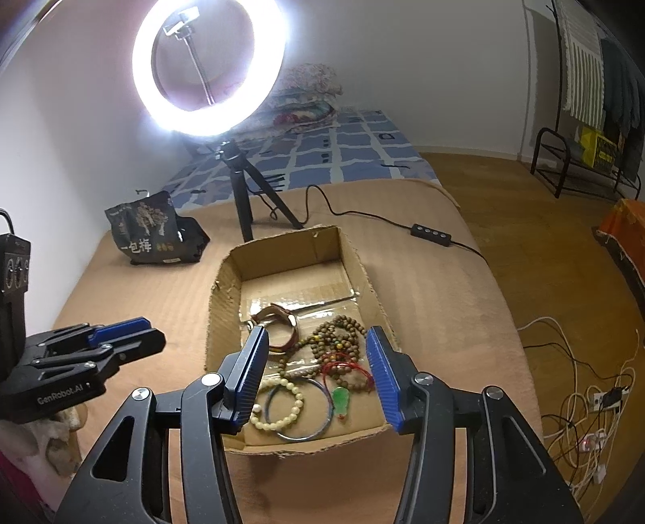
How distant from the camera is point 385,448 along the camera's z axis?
18.4 centimetres

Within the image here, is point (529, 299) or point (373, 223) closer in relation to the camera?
point (373, 223)

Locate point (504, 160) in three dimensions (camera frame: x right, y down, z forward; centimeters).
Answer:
(136.5, -78.3, 130.0)

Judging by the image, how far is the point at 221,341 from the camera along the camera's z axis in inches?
9.97

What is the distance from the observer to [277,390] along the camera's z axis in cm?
23.8

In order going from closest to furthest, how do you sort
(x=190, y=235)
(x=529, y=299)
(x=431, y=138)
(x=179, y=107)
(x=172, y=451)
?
1. (x=172, y=451)
2. (x=179, y=107)
3. (x=190, y=235)
4. (x=529, y=299)
5. (x=431, y=138)

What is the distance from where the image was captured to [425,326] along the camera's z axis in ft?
0.895

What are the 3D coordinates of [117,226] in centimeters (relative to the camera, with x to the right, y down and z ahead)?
(-43.7, -9.0, 40.8)

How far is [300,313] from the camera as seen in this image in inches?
12.12

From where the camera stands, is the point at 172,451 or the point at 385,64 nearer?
the point at 172,451

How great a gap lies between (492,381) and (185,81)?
0.550m

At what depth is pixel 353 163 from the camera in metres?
0.651

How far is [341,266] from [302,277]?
58 mm

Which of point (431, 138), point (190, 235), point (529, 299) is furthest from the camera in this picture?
point (431, 138)

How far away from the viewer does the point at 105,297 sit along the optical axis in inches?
15.82

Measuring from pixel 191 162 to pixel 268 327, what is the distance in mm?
1082

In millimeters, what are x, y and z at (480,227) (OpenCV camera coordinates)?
(685, -172, 871)

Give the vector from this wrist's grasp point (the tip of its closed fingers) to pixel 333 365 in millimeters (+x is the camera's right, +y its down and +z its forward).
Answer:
(15, 61, 105)

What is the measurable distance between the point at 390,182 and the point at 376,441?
0.501 m

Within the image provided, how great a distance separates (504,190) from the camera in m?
1.036

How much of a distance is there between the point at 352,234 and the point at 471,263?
0.202 meters

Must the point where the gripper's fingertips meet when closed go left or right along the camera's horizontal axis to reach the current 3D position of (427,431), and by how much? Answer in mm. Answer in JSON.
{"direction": "right", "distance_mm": 29}

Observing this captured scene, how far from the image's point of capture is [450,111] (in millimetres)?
1195

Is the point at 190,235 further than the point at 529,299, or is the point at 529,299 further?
the point at 529,299

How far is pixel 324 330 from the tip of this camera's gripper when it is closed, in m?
0.148

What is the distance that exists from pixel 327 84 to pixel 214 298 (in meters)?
0.970

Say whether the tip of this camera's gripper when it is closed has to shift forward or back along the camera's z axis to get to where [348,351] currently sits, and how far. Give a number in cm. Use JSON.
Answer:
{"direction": "forward", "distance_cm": 11.8}
